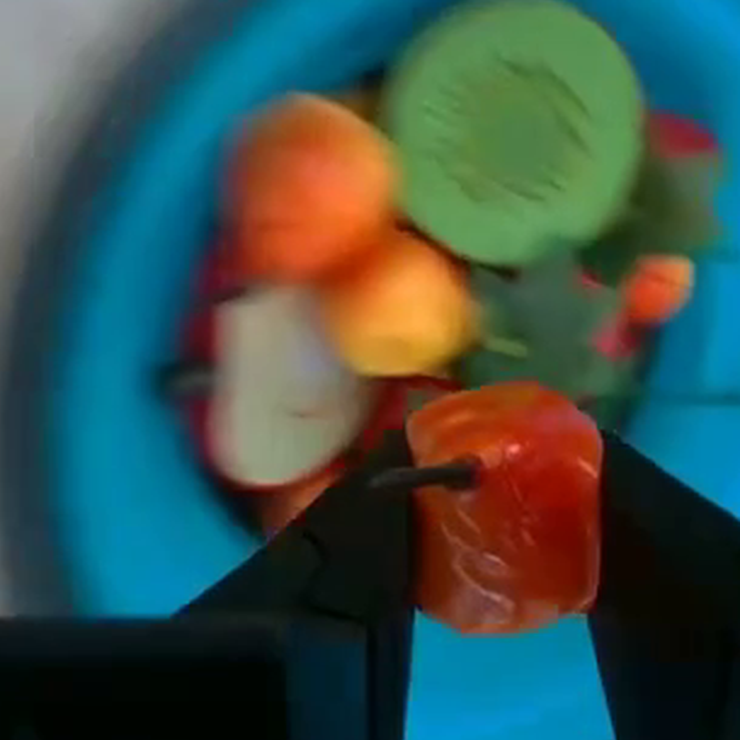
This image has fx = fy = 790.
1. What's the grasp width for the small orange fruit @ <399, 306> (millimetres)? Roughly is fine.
29 mm or so.
